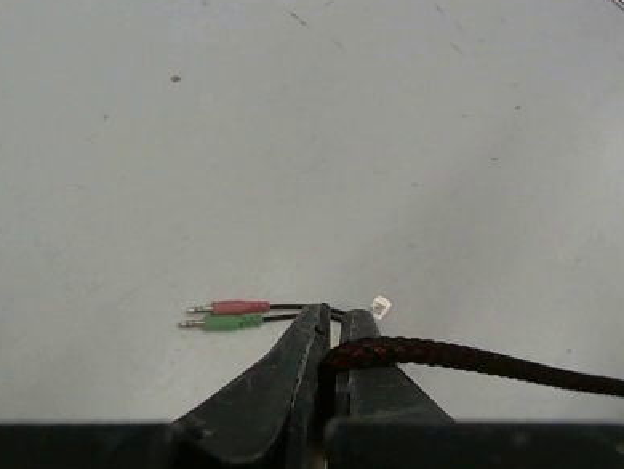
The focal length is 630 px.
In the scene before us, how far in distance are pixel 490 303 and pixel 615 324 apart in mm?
100

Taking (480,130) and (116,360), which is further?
(480,130)

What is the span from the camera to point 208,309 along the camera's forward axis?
1.238 ft

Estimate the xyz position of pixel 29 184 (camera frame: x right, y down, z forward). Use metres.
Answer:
(-0.169, -0.030, 0.390)

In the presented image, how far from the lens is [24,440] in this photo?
0.035 meters

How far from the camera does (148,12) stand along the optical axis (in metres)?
0.462

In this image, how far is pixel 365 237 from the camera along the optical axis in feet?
1.390

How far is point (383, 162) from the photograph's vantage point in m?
0.452

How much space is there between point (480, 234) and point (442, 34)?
0.182m

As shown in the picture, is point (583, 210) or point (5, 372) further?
point (583, 210)

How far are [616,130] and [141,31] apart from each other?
0.388m

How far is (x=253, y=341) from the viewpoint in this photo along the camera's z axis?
37.9 cm

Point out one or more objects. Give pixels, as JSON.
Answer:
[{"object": "braided black cable", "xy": [565, 375]}]

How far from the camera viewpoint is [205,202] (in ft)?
1.343

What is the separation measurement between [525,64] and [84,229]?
37.5cm

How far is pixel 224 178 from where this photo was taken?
420mm

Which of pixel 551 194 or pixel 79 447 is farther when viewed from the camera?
pixel 551 194

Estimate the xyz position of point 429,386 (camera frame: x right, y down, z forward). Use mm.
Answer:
(75, 96, 390)
